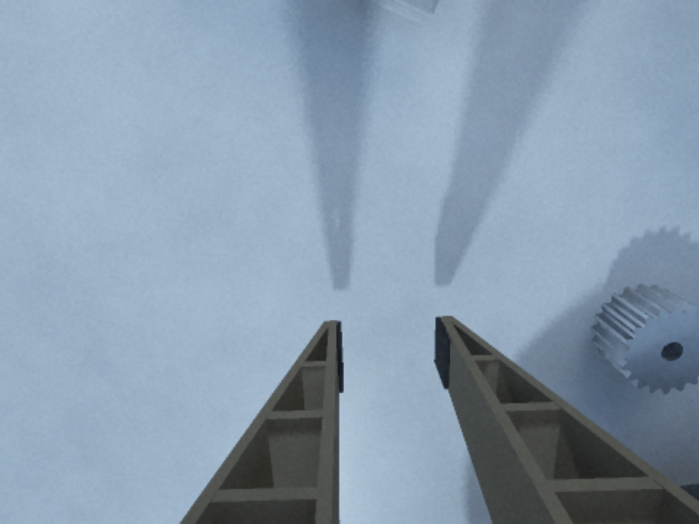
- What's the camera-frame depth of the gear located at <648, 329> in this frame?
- 14.2 centimeters
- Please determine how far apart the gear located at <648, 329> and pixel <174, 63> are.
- 16.1 centimeters
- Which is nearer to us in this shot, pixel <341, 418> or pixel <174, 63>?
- pixel <174, 63>
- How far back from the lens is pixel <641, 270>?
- 15.6 centimeters
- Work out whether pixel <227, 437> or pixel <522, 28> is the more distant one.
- pixel <227, 437>
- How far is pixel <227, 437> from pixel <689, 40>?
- 19.6 centimeters
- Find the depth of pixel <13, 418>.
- 17.1 centimeters
